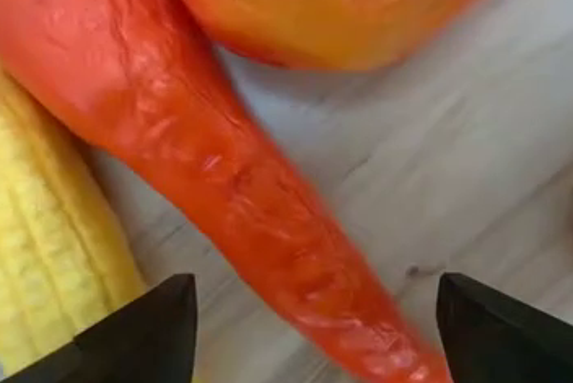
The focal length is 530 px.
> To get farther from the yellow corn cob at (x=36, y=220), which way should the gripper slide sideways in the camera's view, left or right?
Right.
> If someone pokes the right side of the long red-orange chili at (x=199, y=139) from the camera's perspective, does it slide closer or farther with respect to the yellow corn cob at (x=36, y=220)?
Closer.
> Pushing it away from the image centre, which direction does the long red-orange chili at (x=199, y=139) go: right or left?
Left.
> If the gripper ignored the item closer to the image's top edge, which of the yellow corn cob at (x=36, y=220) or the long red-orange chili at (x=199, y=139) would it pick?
The yellow corn cob.
